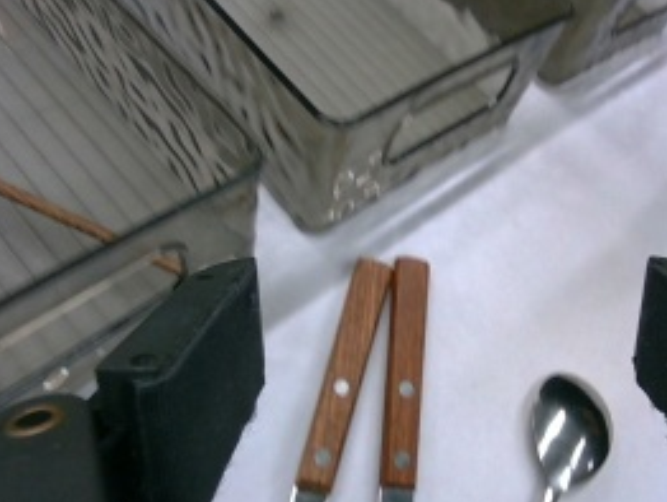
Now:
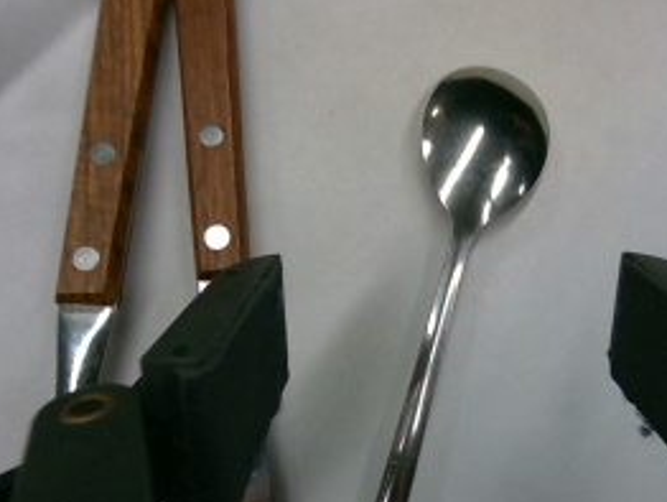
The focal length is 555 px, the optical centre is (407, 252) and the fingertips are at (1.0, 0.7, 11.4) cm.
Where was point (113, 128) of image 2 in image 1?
[349, 372]
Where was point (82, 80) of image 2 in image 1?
[330, 334]
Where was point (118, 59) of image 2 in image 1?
[358, 327]
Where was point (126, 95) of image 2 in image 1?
[359, 352]
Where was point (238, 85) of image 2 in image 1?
[422, 359]
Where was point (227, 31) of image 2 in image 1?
[423, 322]
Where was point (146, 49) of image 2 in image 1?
[374, 325]
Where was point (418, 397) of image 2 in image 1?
out of view
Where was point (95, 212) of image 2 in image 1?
[332, 427]
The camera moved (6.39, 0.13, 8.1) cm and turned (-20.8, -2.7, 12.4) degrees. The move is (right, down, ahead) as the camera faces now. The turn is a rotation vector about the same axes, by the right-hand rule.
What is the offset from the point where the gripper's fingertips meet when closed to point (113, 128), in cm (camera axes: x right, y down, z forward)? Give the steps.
In image 1: (349, 372)
Lens distortion: small
Without the rotation = (349, 372) rotated by (20.8, 2.7, -12.4) degrees = (381, 176)
Shift in x = 381 - 113 = 268 px
Pixels from centre = 381 - 407 = -26 px
Depth = (focal length × move right - pixels from centre × move ahead) / shift = (555 × 6.39 - (-26) × 8.1) / 268 = (3546.45 - (-210.6)) / 268 = 3757.05 / 268 = 14.0 cm
Right of the camera = (x - centre x) × depth / focal length = (113 - 407) × 14.0 / 555 = -7.4 cm
Down from the camera = (y - centre y) × depth / focal length = (128 - 252) × 14.0 / 555 = -3.1 cm
From the fingertips = (right, down, depth) - fingertips = (-7.4, -3.1, 14.0) - (1.0, 0.7, 11.4) = (-8.4, -3.8, 2.6) cm
Is that point where the fingertips would close? no
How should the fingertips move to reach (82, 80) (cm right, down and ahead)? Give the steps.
In image 1: (330, 334)
Lens distortion: small
Without the rotation = (330, 334) rotated by (20.8, 2.7, -12.4) degrees = (354, 144)
Shift in x = 354 - 82 = 272 px
Pixels from centre = 354 - 407 = -53 px
Depth = (focal length × move right - pixels from centre × move ahead) / shift = (555 × 6.39 - (-53) × 8.1) / 272 = (3546.45 - (-429.3)) / 272 = 3975.75 / 272 = 14.6 cm
Right of the camera = (x - centre x) × depth / focal length = (82 - 407) × 14.6 / 555 = -8.5 cm
Down from the camera = (y - centre y) × depth / focal length = (80 - 252) × 14.6 / 555 = -4.5 cm
From the fingertips = (right, down, depth) - fingertips = (-8.5, -4.5, 14.6) - (1.0, 0.7, 11.4) = (-9.5, -5.2, 3.2) cm
Is that point where the fingertips would close? no
